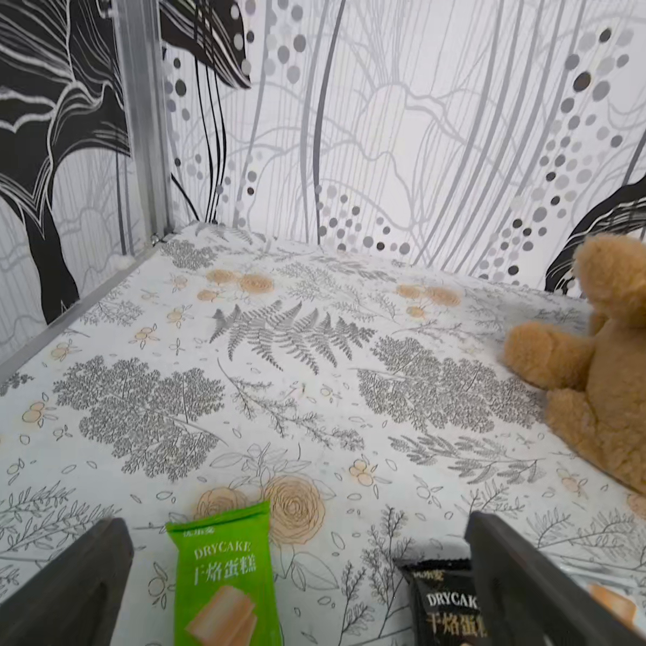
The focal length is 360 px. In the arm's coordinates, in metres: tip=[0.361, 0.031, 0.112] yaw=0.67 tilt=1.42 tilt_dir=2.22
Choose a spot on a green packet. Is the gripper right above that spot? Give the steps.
Green packet: at (223, 576)
Going straight down, the gripper lands: below the picture
Gap right in the picture ≈ -0.019 m
Gap up in the picture ≈ 0.028 m
Picture right, in the arm's axes = (cos(yaw), sin(yaw)) = (cos(0.67), sin(0.67)) = (0.784, 0.621)
Picture up, in the arm's axes = (-sin(yaw), cos(yaw)) = (-0.621, 0.784)
Move = gap right × picture right + gap up × picture up = -0.019 × (0.784, 0.621) + 0.028 × (-0.621, 0.784) = (-0.032, 0.010) m
Goal = tip + move = (0.361, 0.031) + (-0.032, 0.010) = (0.329, 0.041) m
Length of the move = √((-0.032)² + 0.010²) = 0.034 m
Lined up (within 0.02 m)? 0.034 ≥ 0.02, so no
